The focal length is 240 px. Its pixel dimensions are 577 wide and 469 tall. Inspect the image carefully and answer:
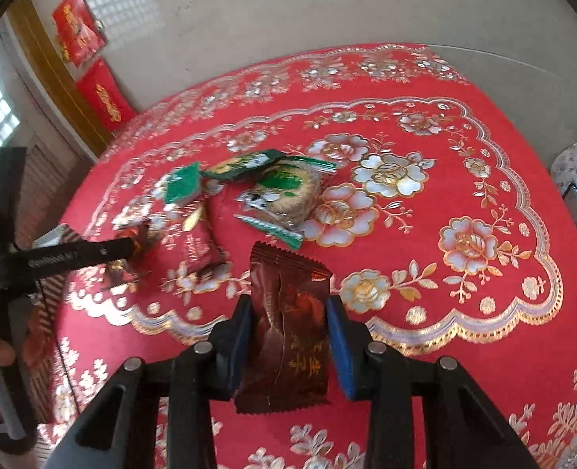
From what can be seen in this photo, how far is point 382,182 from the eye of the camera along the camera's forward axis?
18.4 cm

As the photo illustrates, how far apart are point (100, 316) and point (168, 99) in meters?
0.589

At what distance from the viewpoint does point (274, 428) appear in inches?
4.36

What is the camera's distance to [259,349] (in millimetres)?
97

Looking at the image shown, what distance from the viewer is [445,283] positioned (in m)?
0.129

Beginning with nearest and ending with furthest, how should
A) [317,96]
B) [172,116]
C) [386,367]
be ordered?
[386,367] → [317,96] → [172,116]

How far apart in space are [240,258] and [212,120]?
269 mm

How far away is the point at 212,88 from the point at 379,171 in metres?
0.452

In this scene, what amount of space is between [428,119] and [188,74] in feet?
1.940

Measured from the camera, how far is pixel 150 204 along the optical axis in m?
0.265

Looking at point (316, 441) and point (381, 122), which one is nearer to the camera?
point (316, 441)

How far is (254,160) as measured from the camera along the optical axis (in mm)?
193

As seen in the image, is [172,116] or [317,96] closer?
[317,96]

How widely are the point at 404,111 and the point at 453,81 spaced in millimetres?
151

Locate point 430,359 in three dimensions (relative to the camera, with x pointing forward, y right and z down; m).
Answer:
(0.108, 0.081, 0.071)

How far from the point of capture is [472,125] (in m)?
0.193

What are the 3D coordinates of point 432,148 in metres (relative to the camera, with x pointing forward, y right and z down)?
(0.191, 0.136, -0.082)

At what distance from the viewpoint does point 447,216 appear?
0.152m

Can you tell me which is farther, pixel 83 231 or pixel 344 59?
pixel 344 59

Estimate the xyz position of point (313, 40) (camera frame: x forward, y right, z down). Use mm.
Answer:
(427, 57, -445)

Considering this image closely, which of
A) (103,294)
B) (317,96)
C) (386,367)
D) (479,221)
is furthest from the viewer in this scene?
(317,96)

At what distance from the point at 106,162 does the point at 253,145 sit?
43.4 centimetres

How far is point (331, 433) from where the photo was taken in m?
0.102
